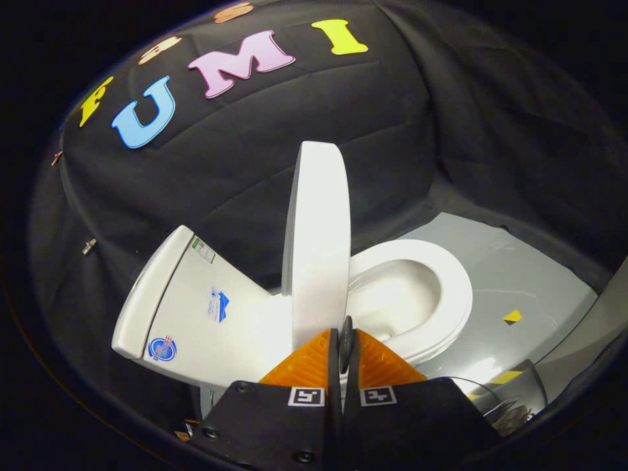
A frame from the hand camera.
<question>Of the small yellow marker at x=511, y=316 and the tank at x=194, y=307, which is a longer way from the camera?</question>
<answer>small yellow marker</answer>
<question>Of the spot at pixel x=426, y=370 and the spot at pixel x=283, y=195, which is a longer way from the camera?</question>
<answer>spot at pixel x=283, y=195</answer>
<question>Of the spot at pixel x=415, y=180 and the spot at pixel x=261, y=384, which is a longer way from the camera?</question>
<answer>spot at pixel x=415, y=180</answer>
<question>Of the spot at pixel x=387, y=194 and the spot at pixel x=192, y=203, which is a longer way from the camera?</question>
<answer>spot at pixel x=387, y=194</answer>
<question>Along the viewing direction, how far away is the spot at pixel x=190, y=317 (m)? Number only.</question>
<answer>0.311</answer>
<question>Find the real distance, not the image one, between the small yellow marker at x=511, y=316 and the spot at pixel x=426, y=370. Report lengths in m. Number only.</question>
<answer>0.373</answer>
